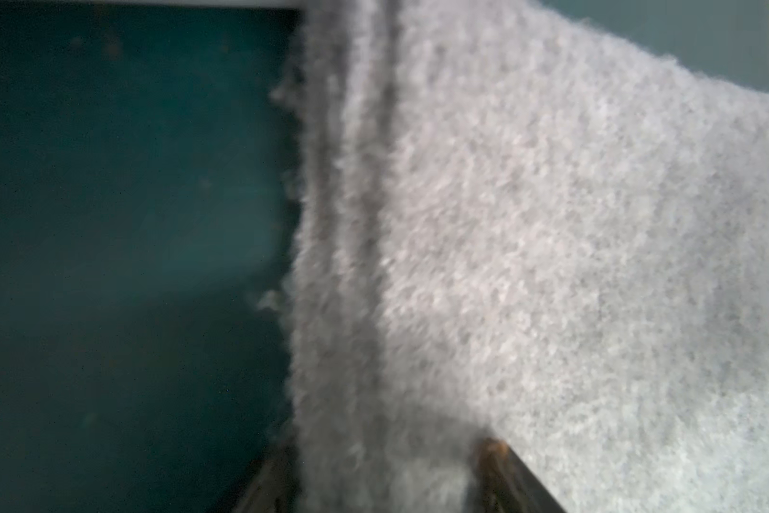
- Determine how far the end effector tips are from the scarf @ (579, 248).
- 3.3 in
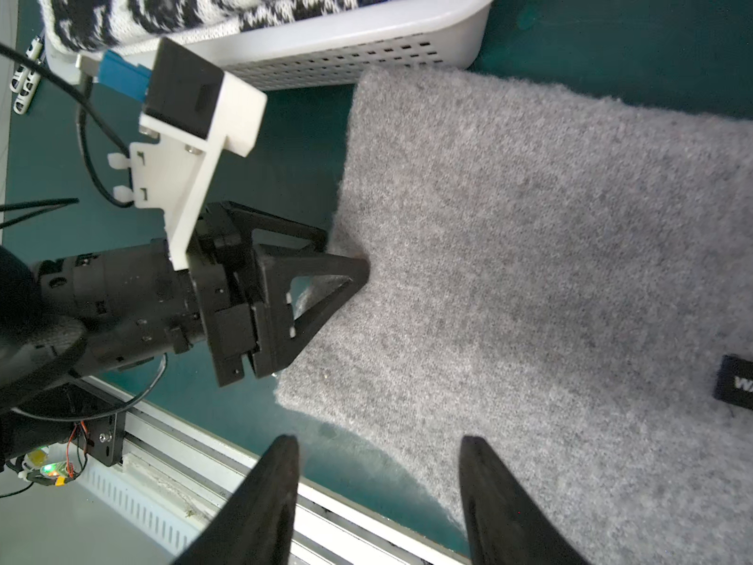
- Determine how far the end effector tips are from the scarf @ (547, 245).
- 5.5 in
